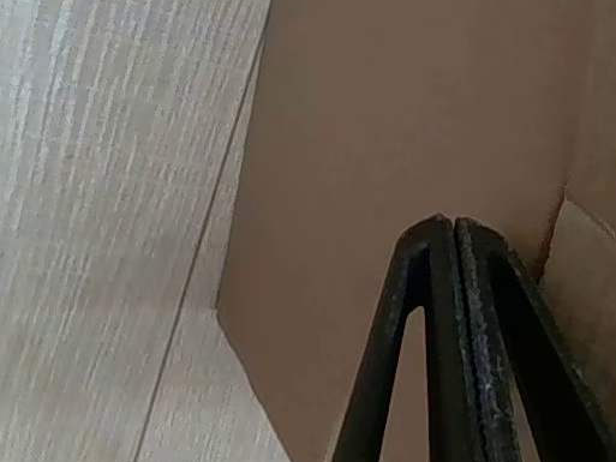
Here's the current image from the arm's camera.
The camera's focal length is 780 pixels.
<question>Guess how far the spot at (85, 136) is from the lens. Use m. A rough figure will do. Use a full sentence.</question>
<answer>The distance between the lens and the spot at (85, 136) is 0.23 meters.</answer>
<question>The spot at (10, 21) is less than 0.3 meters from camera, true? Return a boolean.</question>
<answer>True</answer>
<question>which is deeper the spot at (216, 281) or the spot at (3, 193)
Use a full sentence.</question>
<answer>Between the spot at (216, 281) and the spot at (3, 193), the greater distance from the camera belongs to the spot at (216, 281).</answer>
